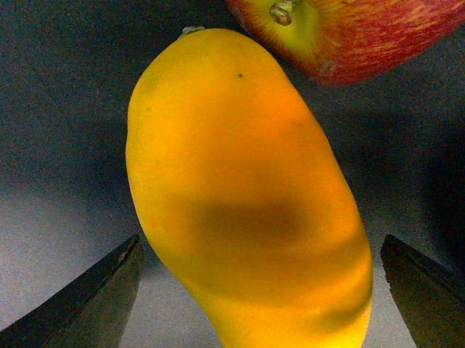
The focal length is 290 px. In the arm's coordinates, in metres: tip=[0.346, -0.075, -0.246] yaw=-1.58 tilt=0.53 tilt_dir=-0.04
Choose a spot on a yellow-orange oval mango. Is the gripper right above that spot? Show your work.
Yellow-orange oval mango: at (247, 182)
Where the gripper would land: (255, 242)
Error right in the image ≈ -0.005 m
Error up in the image ≈ 0.022 m
Image right, in the arm's axes = (cos(yaw), sin(yaw)) = (cos(-1.58), sin(-1.58)) = (-0.009, -1.000)
Image up, in the arm's axes = (-sin(yaw), cos(yaw)) = (1.000, -0.009)
Move = error right × image right + error up × image up = -0.005 × (-0.009, -1.000) + 0.022 × (1.000, -0.009) = (0.022, 0.005) m
New position = tip + move = (0.346, -0.075) + (0.022, 0.005) = (0.368, -0.070) m
Distance to move = √(0.022² + 0.005²) = 0.023 m
Lined up (within 0.02 m)? 0.023 ≥ 0.02, so no
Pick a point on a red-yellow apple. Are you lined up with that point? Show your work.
Red-yellow apple: at (356, 37)
Where the gripper would land: (255, 242)
Error right in the image ≈ 0.019 m
Error up in the image ≈ 0.056 m
Image right, in the arm's axes = (cos(yaw), sin(yaw)) = (cos(-1.58), sin(-1.58)) = (-0.009, -1.000)
Image up, in the arm's axes = (-sin(yaw), cos(yaw)) = (1.000, -0.009)
Move = error right × image right + error up × image up = 0.019 × (-0.009, -1.000) + 0.056 × (1.000, -0.009) = (0.056, -0.020) m
New position = tip + move = (0.346, -0.075) + (0.056, -0.020) = (0.402, -0.095) m
Distance to move = √(0.056² + (-0.020)²) = 0.059 m
Lined up (within 0.02 m)? 0.059 ≥ 0.02, so no
